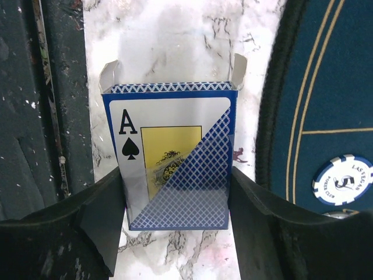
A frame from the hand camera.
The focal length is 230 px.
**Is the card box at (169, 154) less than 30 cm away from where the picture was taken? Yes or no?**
yes

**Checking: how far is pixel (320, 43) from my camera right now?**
Seen from the camera, pixel (320, 43) lies at a depth of 11.7 cm.

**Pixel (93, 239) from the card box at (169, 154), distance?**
The distance from pixel (93, 239) to the card box at (169, 154) is 5.3 cm.

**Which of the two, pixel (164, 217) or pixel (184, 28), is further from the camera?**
Of pixel (164, 217) and pixel (184, 28), the one farther from the camera is pixel (164, 217).

